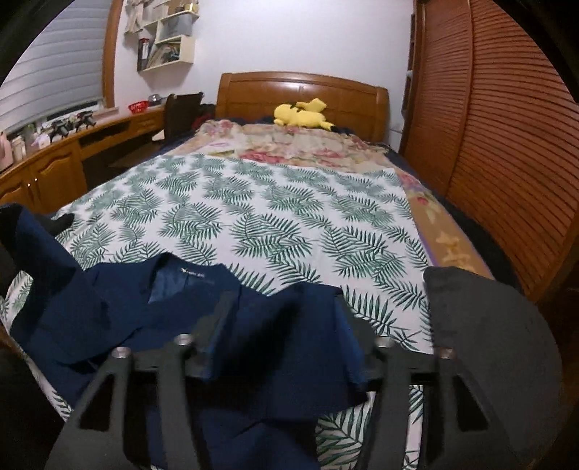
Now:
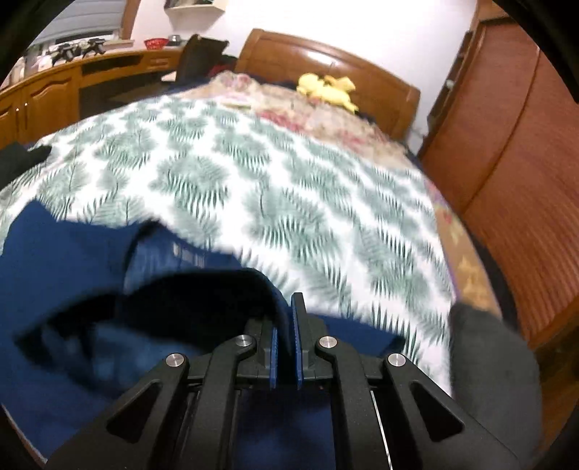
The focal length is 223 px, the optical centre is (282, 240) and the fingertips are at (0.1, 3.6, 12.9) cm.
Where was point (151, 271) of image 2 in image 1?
[168, 286]
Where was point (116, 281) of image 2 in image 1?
[145, 298]
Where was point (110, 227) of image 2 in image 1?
[137, 262]
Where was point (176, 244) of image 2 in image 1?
[184, 266]
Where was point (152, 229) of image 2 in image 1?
[166, 259]
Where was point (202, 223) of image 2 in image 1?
[201, 251]
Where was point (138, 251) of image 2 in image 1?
[157, 274]
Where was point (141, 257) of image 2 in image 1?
[160, 278]
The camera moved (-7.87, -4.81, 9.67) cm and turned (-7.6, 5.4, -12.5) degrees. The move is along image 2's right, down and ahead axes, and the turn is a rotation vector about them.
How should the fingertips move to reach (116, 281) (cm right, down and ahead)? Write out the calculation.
Match in image 1: (145, 298)
Lens distortion: too large to triangulate
Depth by eye ≈ 19.2 cm
Right of the camera ≈ -18.3 cm
Down from the camera ≈ 4.5 cm
Offset = (right, down, depth) − fingertips = (-18.3, 4.5, 19.2) − (0.1, 3.6, 12.9) = (-18.4, 0.9, 6.3) cm
Between the fingers? no
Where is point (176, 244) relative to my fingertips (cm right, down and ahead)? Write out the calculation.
Match in image 1: (184, 266)
Lens distortion: small
Without the rotation = (184, 266) rotated by (7.6, -5.4, 12.5) degrees = (158, 212)
Disparity in y = 212 − 244 = -32 px
Pixels from centre = 212 − 240 = -28 px
Depth = (focal length × move down − pixels from centre × move ahead) ÷ disparity = (223 × (-4.81) − (-28) × 9.67) ÷ (-32) = (-1072.63 − (-270.76)) ÷ (-32) = -801.87 ÷ (-32) = 25.1 cm
Right of the camera ≈ -13.1 cm
Down from the camera ≈ 0.5 cm
Offset = (right, down, depth) − fingertips = (-13.1, 0.5, 25.1) − (0.1, 3.6, 12.9) = (-13.2, -3.1, 12.2) cm
Between the fingers? no
